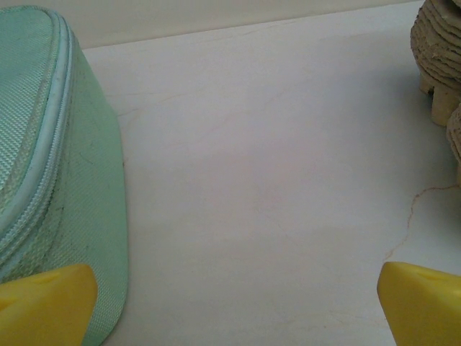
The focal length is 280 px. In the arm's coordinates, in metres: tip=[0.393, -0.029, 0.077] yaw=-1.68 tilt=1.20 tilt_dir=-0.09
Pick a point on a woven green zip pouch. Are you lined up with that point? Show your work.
Woven green zip pouch: pixel (50, 144)
Spot straight below the gripper: (244, 328)
Error right in the image ≈ -0.071 m
Error up in the image ≈ 0.045 m
Image right, in the arm's axes = (cos(yaw), sin(yaw)) = (cos(-1.68), sin(-1.68)) = (-0.109, -0.994)
Image up, in the arm's axes = (-sin(yaw), cos(yaw)) = (0.994, -0.109)
Move = error right · image right + error up · image up = -0.071 · (-0.109, -0.994) + 0.045 · (0.994, -0.109) = (0.052, 0.066) m
Target = tip + move = (0.393, -0.029) + (0.052, 0.066) = (0.445, 0.037) m
Distance to move = √(0.052² + 0.066²) = 0.084 m
Lined up (within 0.02 m)? 0.084 ≥ 0.02, so no
